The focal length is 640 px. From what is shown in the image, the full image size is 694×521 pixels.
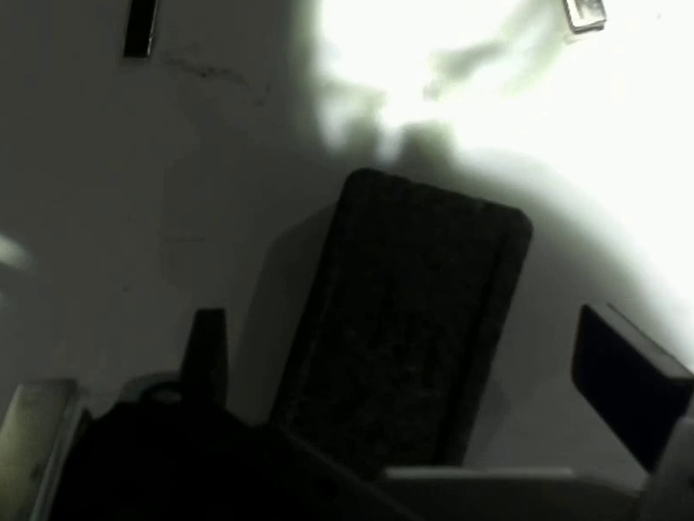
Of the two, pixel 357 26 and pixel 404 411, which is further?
pixel 357 26

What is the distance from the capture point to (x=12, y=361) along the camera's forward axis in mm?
205

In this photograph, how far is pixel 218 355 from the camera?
130 mm

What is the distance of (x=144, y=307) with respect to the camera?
203 millimetres

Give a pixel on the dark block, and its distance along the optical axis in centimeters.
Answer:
[412,298], 16.5 centimeters

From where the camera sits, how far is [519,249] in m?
0.165

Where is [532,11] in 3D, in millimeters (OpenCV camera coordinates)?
(57, -77, 206)

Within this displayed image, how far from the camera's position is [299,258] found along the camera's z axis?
0.200 meters

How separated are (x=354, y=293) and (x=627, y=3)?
12.5cm

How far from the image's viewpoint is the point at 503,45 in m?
0.205

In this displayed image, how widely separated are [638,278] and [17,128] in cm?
20.9

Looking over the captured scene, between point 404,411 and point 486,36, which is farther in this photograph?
point 486,36

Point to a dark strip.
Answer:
[143, 6]

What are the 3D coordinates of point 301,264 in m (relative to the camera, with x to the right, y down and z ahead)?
(-0.014, 0.001, 0.200)

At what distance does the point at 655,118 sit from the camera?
0.641ft

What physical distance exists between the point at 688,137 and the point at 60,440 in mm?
183

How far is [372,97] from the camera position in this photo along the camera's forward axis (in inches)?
8.17

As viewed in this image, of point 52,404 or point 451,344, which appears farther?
point 451,344

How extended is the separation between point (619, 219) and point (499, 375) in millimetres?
56

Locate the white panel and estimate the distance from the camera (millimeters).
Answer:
[79, 211], 213 millimeters
